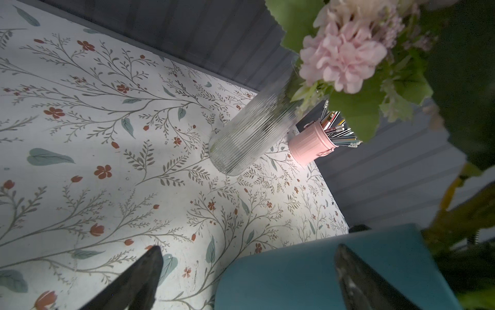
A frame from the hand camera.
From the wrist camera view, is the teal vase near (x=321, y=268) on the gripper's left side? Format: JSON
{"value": false}
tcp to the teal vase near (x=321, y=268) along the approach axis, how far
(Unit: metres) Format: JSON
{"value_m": 0.026}
